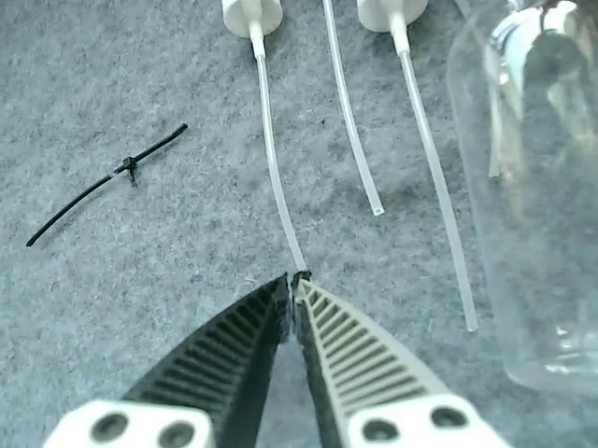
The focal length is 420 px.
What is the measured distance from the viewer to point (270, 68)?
168mm

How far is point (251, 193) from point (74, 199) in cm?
10.3

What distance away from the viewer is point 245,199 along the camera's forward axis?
0.17m

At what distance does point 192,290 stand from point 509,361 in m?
0.12

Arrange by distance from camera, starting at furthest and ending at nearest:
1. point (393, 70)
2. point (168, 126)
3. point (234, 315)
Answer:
point (168, 126), point (393, 70), point (234, 315)

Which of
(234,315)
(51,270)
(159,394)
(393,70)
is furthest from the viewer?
(51,270)

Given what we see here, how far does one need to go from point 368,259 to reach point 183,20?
5.43 inches

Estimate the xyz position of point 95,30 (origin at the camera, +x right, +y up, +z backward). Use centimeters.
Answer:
(-10.5, 10.0, -21.8)

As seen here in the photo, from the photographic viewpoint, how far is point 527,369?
0.12 meters

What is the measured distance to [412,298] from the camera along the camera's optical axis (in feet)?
0.44

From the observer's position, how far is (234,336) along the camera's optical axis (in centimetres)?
10.4

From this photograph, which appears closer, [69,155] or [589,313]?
[589,313]

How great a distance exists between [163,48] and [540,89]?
15.6 cm

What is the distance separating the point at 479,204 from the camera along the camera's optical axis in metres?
0.13

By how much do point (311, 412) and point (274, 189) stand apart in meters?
0.08

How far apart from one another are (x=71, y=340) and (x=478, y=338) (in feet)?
0.58

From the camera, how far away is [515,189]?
0.13 metres

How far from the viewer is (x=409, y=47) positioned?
0.14 m

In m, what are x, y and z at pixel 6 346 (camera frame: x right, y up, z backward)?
(-0.153, -0.064, -0.220)

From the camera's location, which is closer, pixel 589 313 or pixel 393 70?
pixel 589 313

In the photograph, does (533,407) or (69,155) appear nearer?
(533,407)

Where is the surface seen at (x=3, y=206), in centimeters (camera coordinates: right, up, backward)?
(-16.5, 1.0, -23.5)

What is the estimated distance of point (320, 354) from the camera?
96 mm
